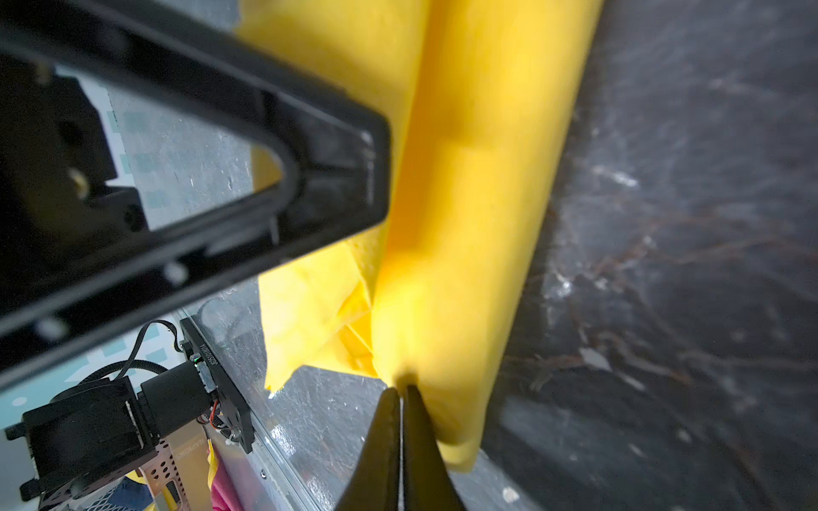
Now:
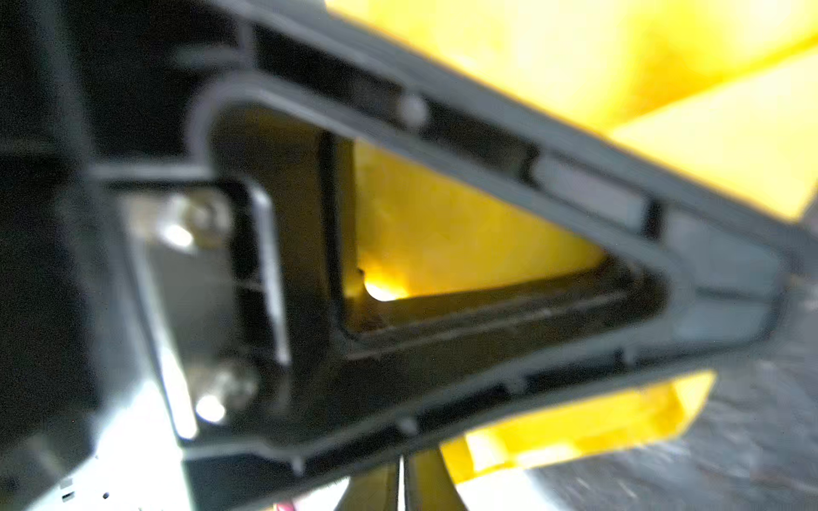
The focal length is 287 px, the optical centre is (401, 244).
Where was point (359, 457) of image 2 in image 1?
moved
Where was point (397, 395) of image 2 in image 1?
moved
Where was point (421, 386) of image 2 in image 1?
moved
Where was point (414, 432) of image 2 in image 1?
moved
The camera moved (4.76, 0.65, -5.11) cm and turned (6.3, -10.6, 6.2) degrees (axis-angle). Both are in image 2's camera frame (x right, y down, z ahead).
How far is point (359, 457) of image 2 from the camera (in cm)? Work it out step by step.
In image 1: it moved, so can't triangulate
Estimated depth ~ 3.6 cm
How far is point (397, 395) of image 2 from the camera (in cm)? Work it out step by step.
In image 1: it moved, so can't triangulate
Estimated depth ~ 3.7 cm
